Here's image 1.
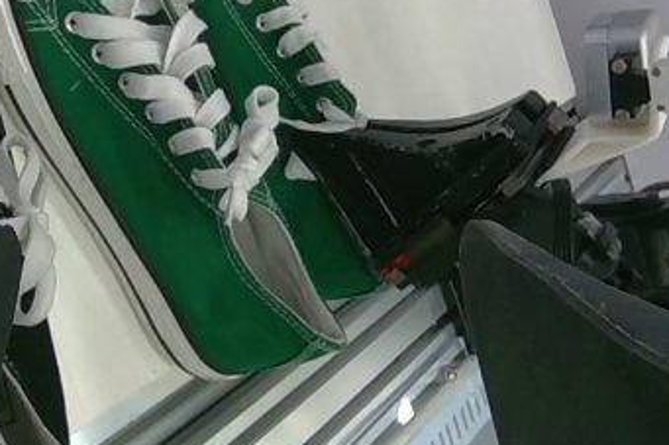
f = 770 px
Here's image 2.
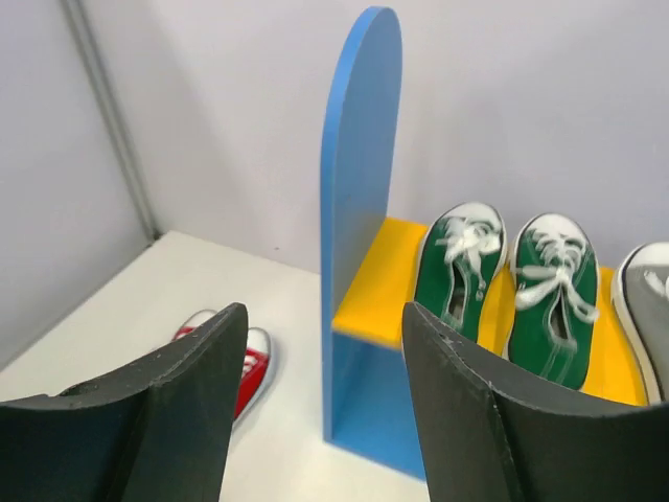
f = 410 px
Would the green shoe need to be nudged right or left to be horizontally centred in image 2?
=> Left
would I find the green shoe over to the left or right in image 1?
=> Left
